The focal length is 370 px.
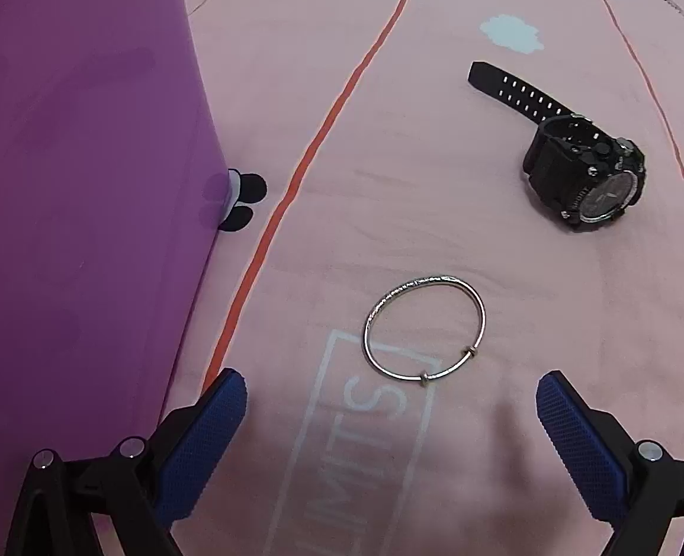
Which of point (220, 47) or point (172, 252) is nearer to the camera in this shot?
point (172, 252)

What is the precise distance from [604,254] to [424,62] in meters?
0.181

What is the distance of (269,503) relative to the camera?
0.124m

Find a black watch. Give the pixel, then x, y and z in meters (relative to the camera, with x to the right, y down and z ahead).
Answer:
(581, 157), at (0.106, -0.055, 0.131)

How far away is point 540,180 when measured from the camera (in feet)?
0.506

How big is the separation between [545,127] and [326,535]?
213 millimetres

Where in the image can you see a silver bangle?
(424, 329)

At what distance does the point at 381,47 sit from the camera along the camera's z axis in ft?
0.783

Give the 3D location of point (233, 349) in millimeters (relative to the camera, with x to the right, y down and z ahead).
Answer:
(-48, 31, 152)

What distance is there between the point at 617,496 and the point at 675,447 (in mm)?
118

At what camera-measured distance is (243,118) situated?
0.707 feet

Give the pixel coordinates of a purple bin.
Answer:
(49,206)

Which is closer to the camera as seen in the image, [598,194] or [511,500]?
[511,500]

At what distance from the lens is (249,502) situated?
0.124 meters

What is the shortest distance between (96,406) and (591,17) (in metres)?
0.532

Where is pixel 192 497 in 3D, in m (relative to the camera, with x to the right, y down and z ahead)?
(-0.040, 0.055, 0.074)

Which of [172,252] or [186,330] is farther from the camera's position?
[186,330]

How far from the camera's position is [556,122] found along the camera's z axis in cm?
15.8

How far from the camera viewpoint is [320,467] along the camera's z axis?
12.8cm

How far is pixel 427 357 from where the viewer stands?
5.61 inches
